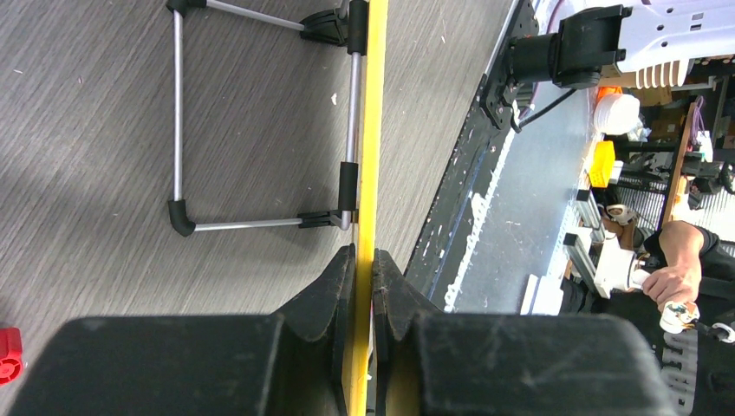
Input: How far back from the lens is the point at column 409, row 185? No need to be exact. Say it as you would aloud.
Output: Forty-three centimetres.
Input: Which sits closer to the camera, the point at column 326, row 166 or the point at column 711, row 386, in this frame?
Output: The point at column 326, row 166.
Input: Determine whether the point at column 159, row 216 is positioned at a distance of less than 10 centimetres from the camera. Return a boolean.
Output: False
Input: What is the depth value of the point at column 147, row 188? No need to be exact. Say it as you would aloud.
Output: Twenty-four centimetres.
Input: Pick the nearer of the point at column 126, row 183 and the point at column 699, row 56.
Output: The point at column 126, row 183.
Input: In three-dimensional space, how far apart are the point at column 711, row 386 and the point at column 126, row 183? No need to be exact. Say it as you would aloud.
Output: One hundred twenty-six centimetres.
